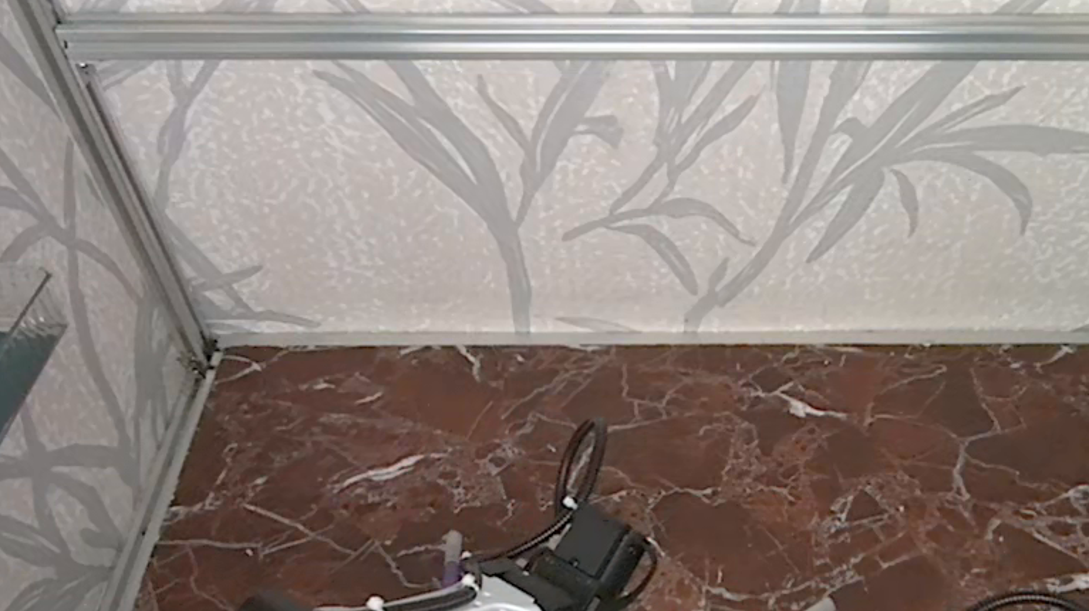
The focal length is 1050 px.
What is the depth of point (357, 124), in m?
1.056
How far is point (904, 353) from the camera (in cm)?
123.0
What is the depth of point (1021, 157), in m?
1.098
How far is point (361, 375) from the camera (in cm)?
120.5
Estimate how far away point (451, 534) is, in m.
1.056
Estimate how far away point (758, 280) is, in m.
1.224
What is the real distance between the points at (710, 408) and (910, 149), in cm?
34.8
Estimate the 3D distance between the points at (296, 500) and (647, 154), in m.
0.517
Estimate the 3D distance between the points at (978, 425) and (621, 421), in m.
0.398
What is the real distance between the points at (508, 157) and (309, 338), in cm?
35.8
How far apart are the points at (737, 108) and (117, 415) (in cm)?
72.9
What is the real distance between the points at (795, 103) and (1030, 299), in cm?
40.4
